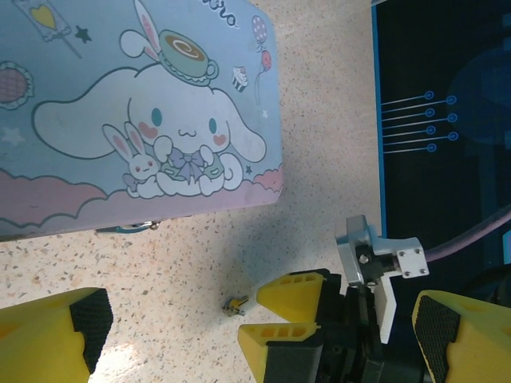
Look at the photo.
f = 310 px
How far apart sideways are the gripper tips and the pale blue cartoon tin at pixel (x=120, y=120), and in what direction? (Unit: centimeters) left: 5.8 centimeters
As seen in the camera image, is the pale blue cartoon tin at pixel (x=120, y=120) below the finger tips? no
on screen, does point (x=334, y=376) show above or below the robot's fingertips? below
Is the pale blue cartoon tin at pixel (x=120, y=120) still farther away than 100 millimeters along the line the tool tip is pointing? no
